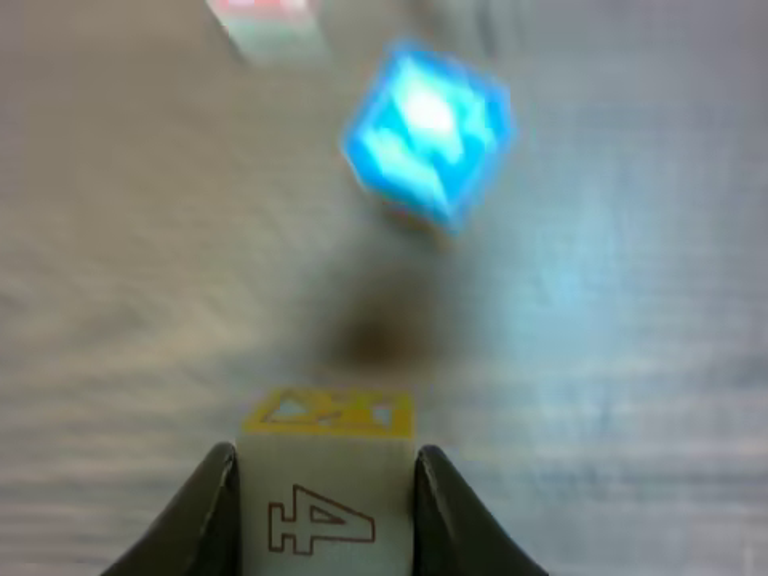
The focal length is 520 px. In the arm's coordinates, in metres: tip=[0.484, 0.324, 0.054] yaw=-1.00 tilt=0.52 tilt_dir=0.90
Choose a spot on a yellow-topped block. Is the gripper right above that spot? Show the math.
Yellow-topped block: pixel (330, 511)
Going straight down, the gripper lands at: (325, 476)
Offset right in the image ≈ 0.003 m
Offset up in the image ≈ -0.002 m
Image right, in the arm's axes = (cos(yaw), sin(yaw)) = (cos(-1.00), sin(-1.00)) = (0.540, -0.841)
Image up, in the arm's axes = (-sin(yaw), cos(yaw)) = (0.841, 0.540)
Move = offset right * image right + offset up * image up = 0.003 * (0.540, -0.841) + (-0.002) * (0.841, 0.540) = (0.000, -0.004) m
Goal = tip + move = (0.484, 0.324) + (0.000, -0.004) = (0.484, 0.320) m
Distance to move = sqrt(0.000^2 + (-0.004)^2) = 0.004 m
Lined up (within 0.02 m)? 0.004 < 0.02, so yes
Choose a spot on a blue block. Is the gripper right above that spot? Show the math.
Blue block: pixel (428, 124)
Going straight down, the gripper lands at: (325, 476)
Offset right in the image ≈ 0.019 m
Offset up in the image ≈ 0.074 m
Image right, in the arm's axes = (cos(yaw), sin(yaw)) = (cos(-1.00), sin(-1.00)) = (0.540, -0.841)
Image up, in the arm's axes = (-sin(yaw), cos(yaw)) = (0.841, 0.540)
Move = offset right * image right + offset up * image up = 0.019 * (0.540, -0.841) + 0.074 * (0.841, 0.540) = (0.072, 0.024) m
Goal = tip + move = (0.484, 0.324) + (0.072, 0.024) = (0.556, 0.348) m
Distance to move = sqrt(0.072^2 + 0.024^2) = 0.076 m
Lined up (within 0.02 m)? 0.076 >= 0.02, so no
